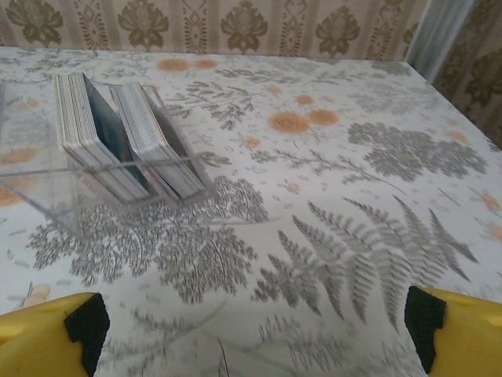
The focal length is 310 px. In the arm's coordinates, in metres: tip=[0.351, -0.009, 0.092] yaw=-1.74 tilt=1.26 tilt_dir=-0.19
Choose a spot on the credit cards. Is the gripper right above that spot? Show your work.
Credit cards: at (153, 141)
Where the gripper would land: below the picture
Offset right in the picture ≈ -0.059 m
Offset up in the picture ≈ 0.108 m
Picture right, in the arm's axes = (cos(yaw), sin(yaw)) = (cos(-1.74), sin(-1.74)) = (-0.168, -0.986)
Picture up, in the arm's axes = (-sin(yaw), cos(yaw)) = (0.986, -0.168)
Move = offset right * picture right + offset up * picture up = -0.059 * (-0.168, -0.986) + 0.108 * (0.986, -0.168) = (0.116, 0.040) m
New position = tip + move = (0.351, -0.009) + (0.116, 0.040) = (0.467, 0.031) m
Distance to move = sqrt(0.116^2 + 0.040^2) = 0.123 m
Lined up (within 0.02 m)? 0.123 >= 0.02, so no
